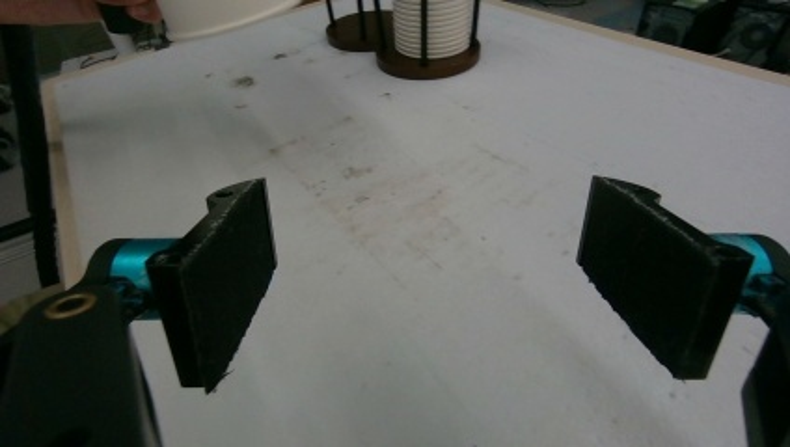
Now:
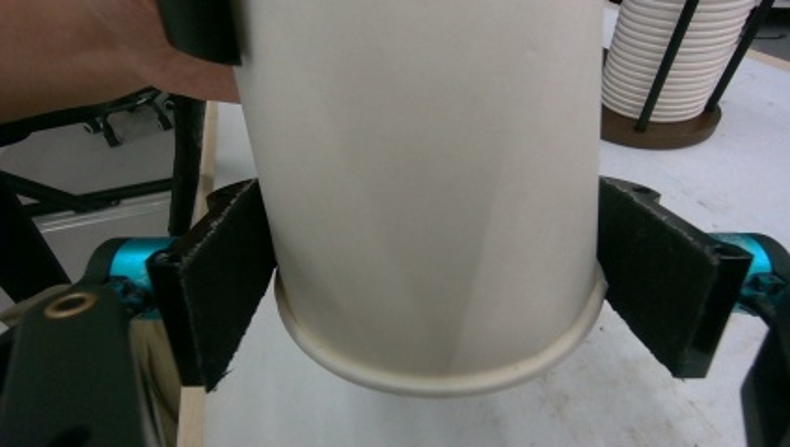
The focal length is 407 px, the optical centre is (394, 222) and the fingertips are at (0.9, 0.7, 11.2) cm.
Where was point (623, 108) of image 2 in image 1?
[407, 51]
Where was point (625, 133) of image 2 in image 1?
[413, 69]
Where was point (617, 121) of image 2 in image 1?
[407, 62]
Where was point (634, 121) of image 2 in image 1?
[418, 60]
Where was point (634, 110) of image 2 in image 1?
[415, 52]
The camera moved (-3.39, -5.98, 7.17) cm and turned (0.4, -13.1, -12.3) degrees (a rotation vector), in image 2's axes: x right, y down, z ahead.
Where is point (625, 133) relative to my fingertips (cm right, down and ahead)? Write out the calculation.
Match in image 1: (413, 69)
Lens distortion: small
With the camera's turn undone = (413, 69) rotated by (-0.4, 13.1, 12.3) degrees = (542, 83)
Parallax in x = 542 - 625 = -83 px
Pixels from centre = 542 - 394 = 148 px
Depth = (focal length * move right - pixels from centre * move ahead) / parallax = (407 * (-3.39) - 148 * 7.17) / (-83) = (-1379.73 - 1061.16) / (-83) = -2440.89 / (-83) = 29.4 cm
Right of the camera: about 16.8 cm
Down from the camera: about -6.6 cm
Offset = (right, down, depth) - fingertips = (16.8, -6.6, 29.4) - (0.9, 0.7, 11.2) = (15.9, -7.3, 18.2) cm
Between the fingers? no
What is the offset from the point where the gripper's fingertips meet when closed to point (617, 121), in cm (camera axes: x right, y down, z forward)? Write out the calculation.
Match in image 1: (407, 62)
Lens distortion: small
With the camera's turn undone = (407, 62) rotated by (-0.4, 13.1, 12.3) degrees = (537, 75)
Parallax in x = 537 - 617 = -80 px
Pixels from centre = 537 - 394 = 143 px
Depth = (focal length * move right - pixels from centre * move ahead) / parallax = (407 * (-3.39) - 143 * 7.17) / (-80) = (-1379.73 - 1025.31) / (-80) = -2405.04 / (-80) = 30.1 cm
Right of the camera: about 16.7 cm
Down from the camera: about -7.5 cm
Offset = (right, down, depth) - fingertips = (16.7, -7.5, 30.1) - (0.9, 0.7, 11.2) = (15.8, -8.2, 18.9) cm
Between the fingers? no
